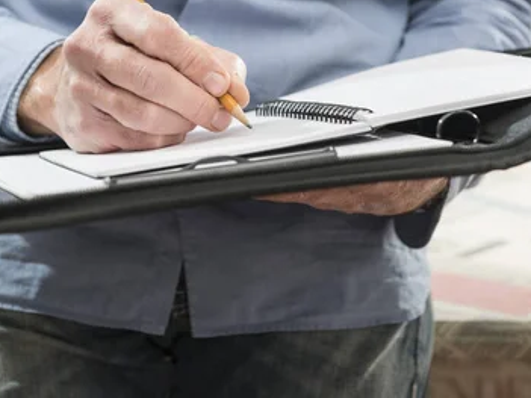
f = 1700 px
straight-line distance the clipboard clip at (215, 161) to the shirt cuff at (15, 99)	211 millimeters
the notepad at (372, 99) distance to camera	1144 millimeters
